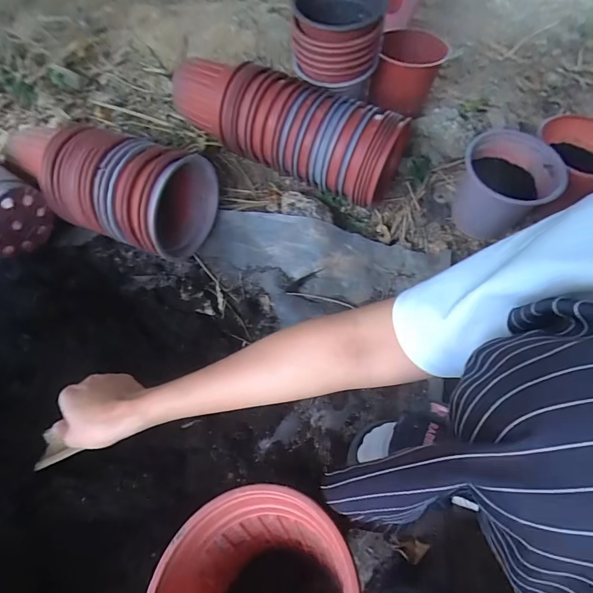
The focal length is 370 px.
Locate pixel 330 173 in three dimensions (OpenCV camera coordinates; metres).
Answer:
(0.067, -0.244, 0.729)

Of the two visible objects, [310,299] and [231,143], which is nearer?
[310,299]

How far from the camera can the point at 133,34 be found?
1112mm

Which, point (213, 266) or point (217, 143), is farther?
point (217, 143)

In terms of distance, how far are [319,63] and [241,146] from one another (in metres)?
0.22

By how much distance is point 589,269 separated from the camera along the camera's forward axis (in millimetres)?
173

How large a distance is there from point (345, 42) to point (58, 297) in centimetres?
63.4

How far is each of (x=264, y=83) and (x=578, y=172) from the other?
0.60 metres

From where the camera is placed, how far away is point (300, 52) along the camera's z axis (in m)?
0.72

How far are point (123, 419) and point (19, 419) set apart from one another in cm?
17.3

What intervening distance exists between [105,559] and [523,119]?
1.18 m

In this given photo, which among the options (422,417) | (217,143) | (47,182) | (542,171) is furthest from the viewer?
(217,143)

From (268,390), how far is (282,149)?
54.5cm

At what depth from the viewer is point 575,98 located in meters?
1.02

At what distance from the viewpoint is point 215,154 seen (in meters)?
0.82

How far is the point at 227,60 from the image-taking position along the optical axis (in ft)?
3.50

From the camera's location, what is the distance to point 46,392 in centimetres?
45.9

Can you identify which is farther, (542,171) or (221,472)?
(542,171)

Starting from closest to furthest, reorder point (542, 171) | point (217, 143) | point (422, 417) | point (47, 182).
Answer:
point (422, 417) → point (47, 182) → point (542, 171) → point (217, 143)

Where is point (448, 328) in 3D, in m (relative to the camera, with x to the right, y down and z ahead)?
(0.103, 0.022, 0.249)

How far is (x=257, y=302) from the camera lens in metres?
0.65

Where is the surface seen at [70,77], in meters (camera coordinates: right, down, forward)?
(-0.575, -0.557, 0.934)

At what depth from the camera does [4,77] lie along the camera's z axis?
797 mm
